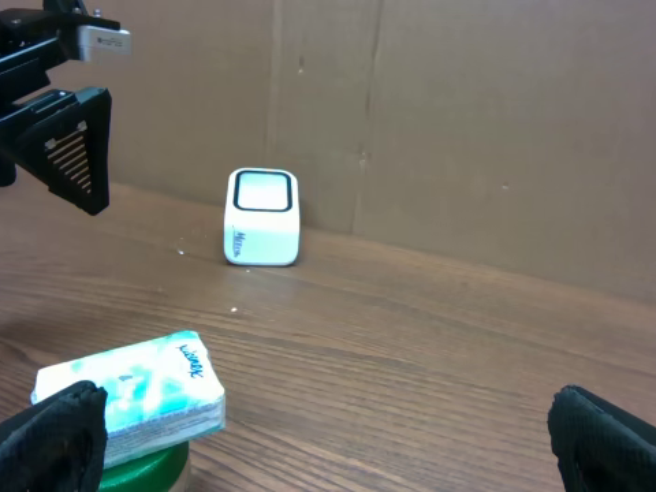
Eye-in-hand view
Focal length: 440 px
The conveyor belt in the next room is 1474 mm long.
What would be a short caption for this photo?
Robot grippers over a wooden tabletop
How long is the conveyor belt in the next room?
The conveyor belt in the next room is 1474 mm long.
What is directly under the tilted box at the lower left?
A round green object
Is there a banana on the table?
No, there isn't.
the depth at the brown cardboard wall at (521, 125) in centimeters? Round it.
53
